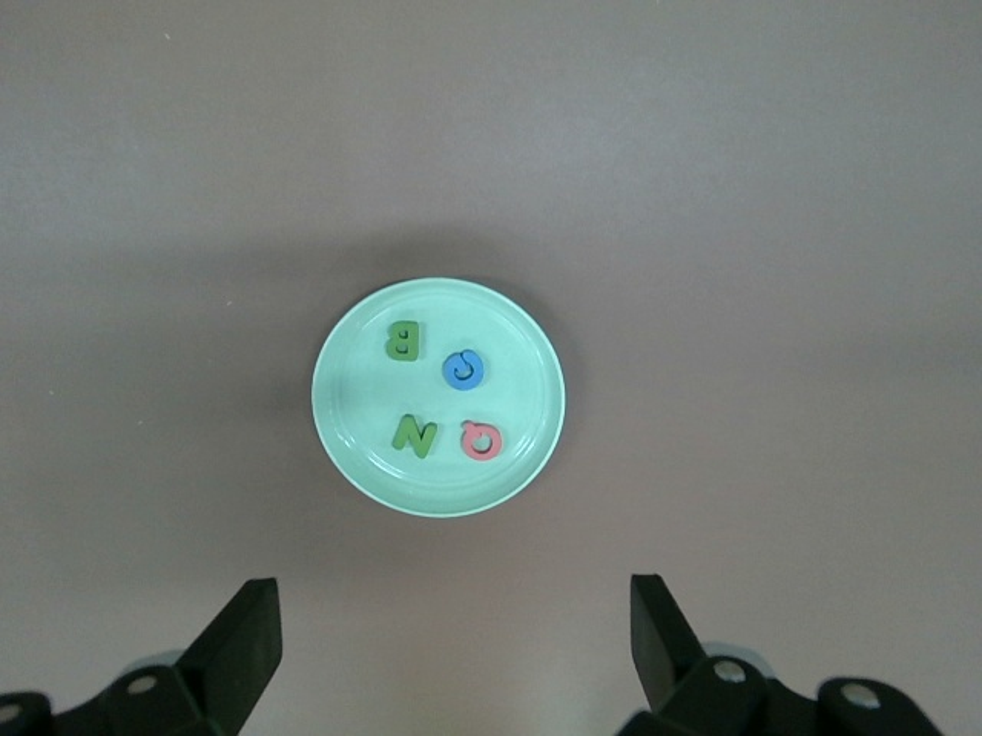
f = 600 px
Compared to 400 mm, is the mint green plate wider? Yes or no? No
